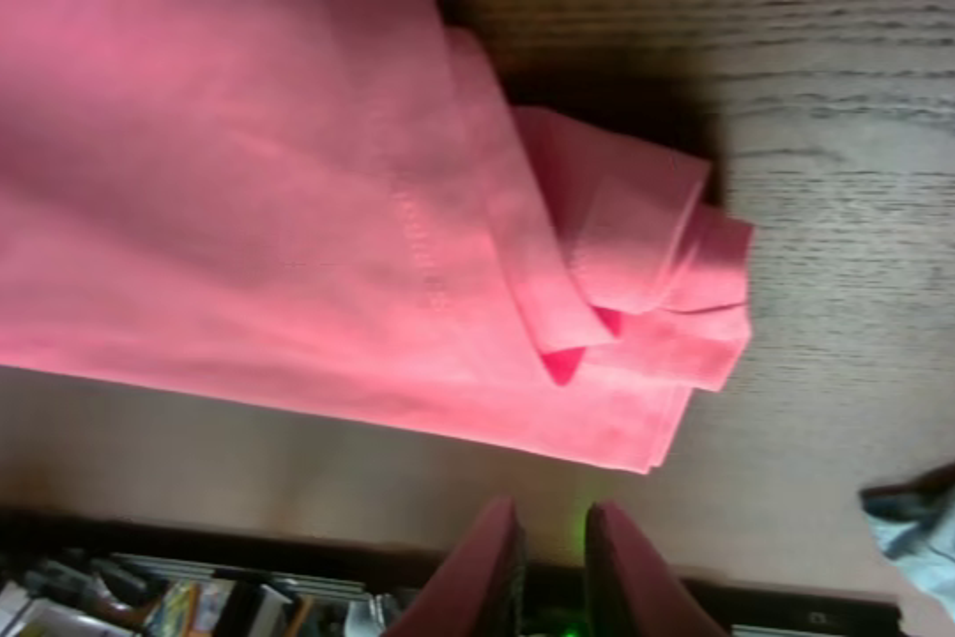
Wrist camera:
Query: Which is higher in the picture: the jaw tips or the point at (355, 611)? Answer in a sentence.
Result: In the picture, the jaw tips appear higher than the point at (355, 611).
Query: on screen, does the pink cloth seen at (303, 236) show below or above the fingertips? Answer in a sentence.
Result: In the photo, the pink cloth seen at (303, 236) is above the fingertips.
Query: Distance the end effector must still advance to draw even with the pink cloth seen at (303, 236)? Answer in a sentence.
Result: Projected onto the approach axis, the distance from the fingertips to the pink cloth seen at (303, 236) comes to 5.7 cm.
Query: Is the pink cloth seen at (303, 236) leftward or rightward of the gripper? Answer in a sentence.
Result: To grasp the pink cloth seen at (303, 236), the jaws have to slide left.
